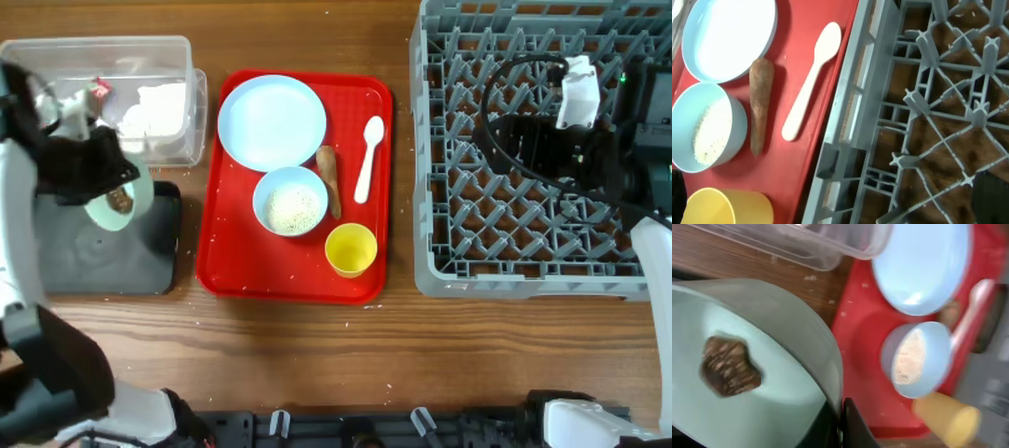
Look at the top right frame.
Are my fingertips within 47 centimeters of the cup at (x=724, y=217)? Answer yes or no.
Yes.

